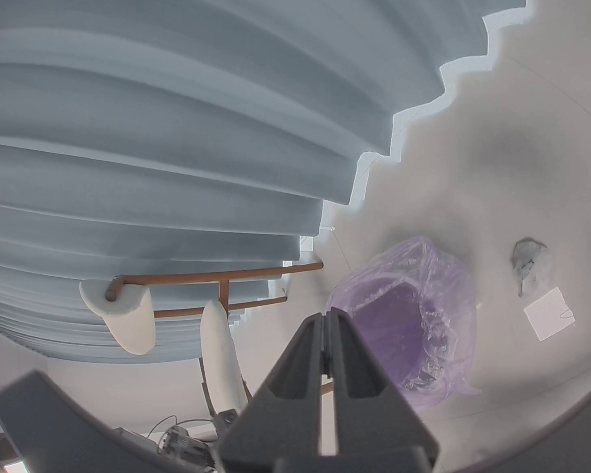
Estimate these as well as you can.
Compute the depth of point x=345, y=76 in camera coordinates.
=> 0.372 m.
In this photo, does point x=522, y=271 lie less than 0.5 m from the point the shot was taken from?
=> Yes.
